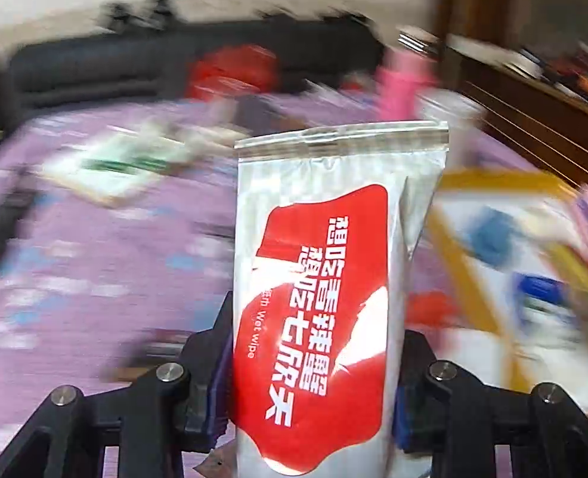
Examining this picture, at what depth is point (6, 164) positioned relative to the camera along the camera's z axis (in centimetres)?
45.4

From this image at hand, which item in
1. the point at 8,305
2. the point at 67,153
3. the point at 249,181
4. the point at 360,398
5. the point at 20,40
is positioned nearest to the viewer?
the point at 360,398

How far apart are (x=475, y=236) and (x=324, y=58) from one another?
139.0 cm

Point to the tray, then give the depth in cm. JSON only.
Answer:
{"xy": [494, 181], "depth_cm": 41.4}

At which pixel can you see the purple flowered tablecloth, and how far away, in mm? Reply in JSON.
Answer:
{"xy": [58, 281], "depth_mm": 286}

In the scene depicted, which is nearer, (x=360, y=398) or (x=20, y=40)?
(x=360, y=398)

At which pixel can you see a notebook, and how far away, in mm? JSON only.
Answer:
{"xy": [118, 162], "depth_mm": 436}

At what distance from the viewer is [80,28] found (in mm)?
1305

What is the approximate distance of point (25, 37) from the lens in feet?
4.050

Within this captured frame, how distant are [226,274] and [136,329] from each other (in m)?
0.091

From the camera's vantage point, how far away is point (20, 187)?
392mm

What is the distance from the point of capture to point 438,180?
0.102 metres

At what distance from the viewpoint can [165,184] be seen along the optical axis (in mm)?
428

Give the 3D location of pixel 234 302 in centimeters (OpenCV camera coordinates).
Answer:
(-1.7, 1.8, 10.1)

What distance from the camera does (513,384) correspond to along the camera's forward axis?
0.203m

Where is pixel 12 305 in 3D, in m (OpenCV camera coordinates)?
(-0.251, 0.065, 0.254)

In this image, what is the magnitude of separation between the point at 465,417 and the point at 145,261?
31.0 cm

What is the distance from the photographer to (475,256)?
335 mm

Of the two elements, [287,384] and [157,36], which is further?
[157,36]

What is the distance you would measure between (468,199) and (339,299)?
1.302 feet
